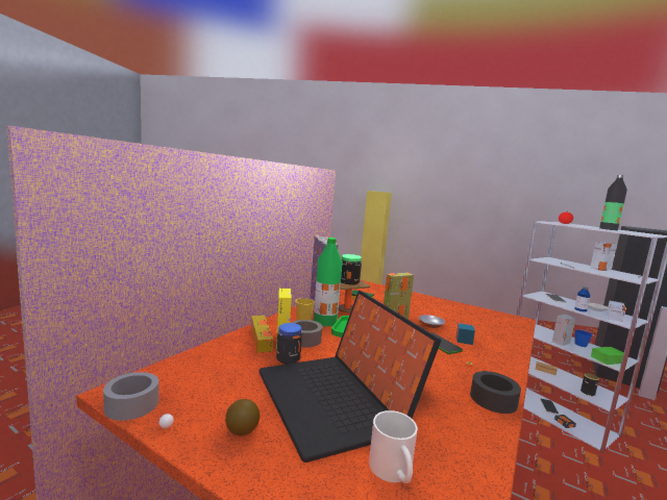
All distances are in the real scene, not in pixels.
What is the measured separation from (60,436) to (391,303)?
1070mm

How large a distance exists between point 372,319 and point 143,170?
785 millimetres

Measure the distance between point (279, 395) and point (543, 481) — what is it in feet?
5.576

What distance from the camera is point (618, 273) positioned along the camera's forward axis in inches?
82.34

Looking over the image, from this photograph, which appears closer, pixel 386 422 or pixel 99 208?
pixel 386 422

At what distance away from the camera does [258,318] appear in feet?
3.964

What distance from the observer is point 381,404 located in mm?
827

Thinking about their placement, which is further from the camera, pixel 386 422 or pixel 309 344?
pixel 309 344

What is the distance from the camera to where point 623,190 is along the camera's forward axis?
2020 millimetres

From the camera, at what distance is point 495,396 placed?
85.6 centimetres

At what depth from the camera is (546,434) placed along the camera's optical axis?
7.031 ft

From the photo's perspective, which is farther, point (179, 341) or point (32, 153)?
point (179, 341)

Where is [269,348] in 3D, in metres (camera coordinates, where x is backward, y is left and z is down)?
(-1.064, 0.188, 0.289)

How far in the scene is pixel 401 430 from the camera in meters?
0.690

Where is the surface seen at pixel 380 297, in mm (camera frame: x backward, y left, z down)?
(-1680, -220, 220)

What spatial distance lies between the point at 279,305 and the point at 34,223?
627mm

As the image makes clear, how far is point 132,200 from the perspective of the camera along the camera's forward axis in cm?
104.6
